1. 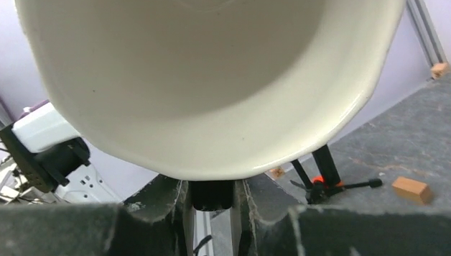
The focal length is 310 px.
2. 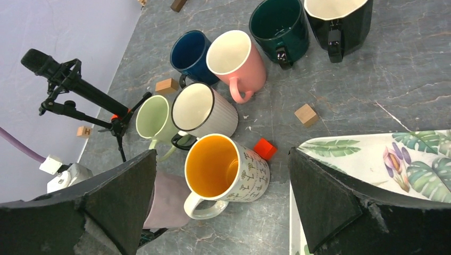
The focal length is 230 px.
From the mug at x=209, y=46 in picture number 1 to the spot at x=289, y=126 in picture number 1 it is 42 mm.
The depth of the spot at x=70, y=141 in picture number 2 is 716 mm.
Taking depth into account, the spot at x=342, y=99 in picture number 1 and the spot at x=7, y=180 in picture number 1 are 809 mm apart.
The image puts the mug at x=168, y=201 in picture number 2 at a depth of 341 mm.
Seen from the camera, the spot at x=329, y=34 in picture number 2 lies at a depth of 297 mm.
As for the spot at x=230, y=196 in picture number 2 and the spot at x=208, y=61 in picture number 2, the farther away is the spot at x=208, y=61 in picture number 2.
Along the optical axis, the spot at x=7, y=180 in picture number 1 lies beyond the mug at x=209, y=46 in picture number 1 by 576 mm.
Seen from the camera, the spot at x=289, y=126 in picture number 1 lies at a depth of 95 mm.
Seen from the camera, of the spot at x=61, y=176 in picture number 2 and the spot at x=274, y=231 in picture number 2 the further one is the spot at x=274, y=231 in picture number 2.
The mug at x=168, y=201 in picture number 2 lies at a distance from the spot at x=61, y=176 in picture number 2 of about 140 mm.
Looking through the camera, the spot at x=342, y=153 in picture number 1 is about 730 mm away.
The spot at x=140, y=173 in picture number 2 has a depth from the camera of 119 mm.
